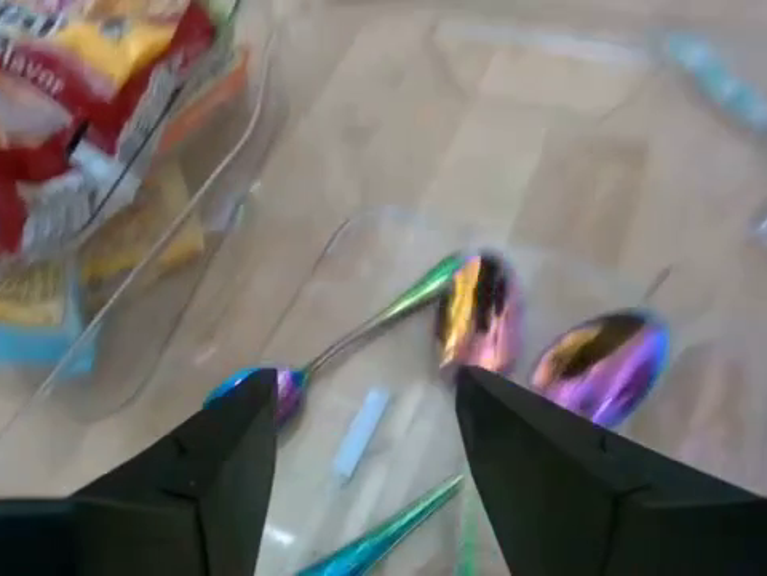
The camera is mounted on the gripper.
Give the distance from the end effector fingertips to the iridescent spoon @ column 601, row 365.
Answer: 13.4 cm
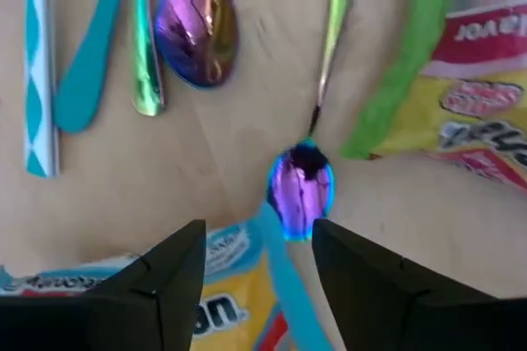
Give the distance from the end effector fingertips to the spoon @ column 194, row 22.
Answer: 7.8 cm
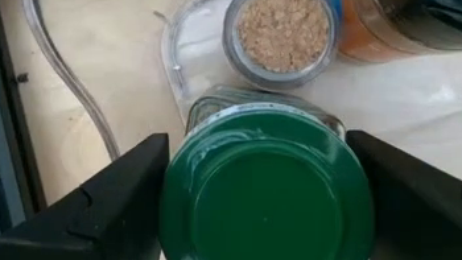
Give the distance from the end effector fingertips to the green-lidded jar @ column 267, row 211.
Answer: 3.0 cm
